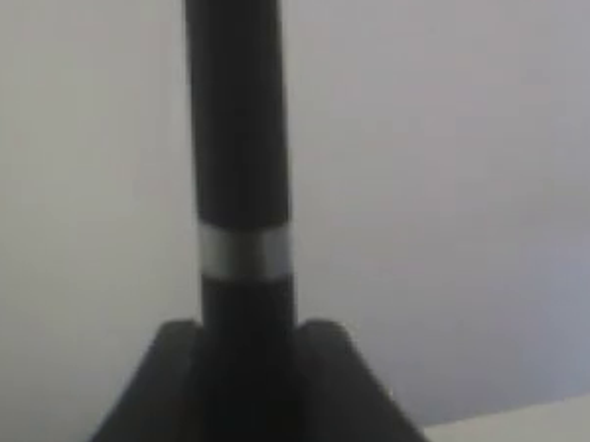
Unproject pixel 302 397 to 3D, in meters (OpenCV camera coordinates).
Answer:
(0.001, 0.018, 0.102)

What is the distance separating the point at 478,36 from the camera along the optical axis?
0.531 meters

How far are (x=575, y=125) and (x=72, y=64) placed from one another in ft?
0.930

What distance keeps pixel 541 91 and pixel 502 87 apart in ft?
0.076

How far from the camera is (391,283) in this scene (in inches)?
22.81

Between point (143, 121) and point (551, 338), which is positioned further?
point (551, 338)

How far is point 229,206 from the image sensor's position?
3.68 inches

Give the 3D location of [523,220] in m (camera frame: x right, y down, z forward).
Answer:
(0.133, -0.001, 0.579)

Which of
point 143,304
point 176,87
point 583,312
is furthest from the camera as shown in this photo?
point 583,312

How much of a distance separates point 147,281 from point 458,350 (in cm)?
19.4

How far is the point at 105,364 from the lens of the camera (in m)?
0.563

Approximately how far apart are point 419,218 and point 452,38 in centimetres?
10.5

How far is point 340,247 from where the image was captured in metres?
0.565

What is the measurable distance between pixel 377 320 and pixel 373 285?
24 mm

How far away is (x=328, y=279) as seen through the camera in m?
0.572

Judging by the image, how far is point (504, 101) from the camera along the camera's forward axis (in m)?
0.548

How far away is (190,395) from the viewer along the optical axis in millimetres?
98

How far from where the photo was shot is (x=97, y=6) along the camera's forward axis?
485mm

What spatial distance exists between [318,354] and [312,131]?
0.432m

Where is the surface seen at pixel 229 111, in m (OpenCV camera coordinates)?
(-0.006, -0.010, 0.091)

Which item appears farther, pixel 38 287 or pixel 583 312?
pixel 583 312

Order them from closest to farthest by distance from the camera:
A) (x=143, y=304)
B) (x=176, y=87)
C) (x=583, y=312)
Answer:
(x=176, y=87)
(x=143, y=304)
(x=583, y=312)

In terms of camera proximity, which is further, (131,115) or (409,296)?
(409,296)
